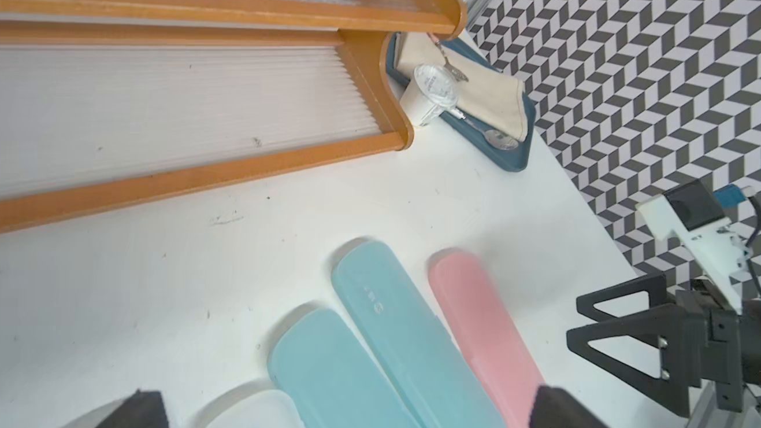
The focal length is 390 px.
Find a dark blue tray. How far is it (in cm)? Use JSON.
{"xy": [510, 160], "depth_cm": 61.3}
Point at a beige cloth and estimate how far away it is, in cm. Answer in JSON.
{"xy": [490, 98], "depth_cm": 66.0}
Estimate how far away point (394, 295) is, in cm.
38.4
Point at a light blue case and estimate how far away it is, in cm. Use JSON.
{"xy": [402, 329], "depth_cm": 37.0}
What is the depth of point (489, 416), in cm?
36.7
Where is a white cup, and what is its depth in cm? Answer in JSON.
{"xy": [429, 98], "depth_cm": 51.8}
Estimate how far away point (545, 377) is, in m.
0.44
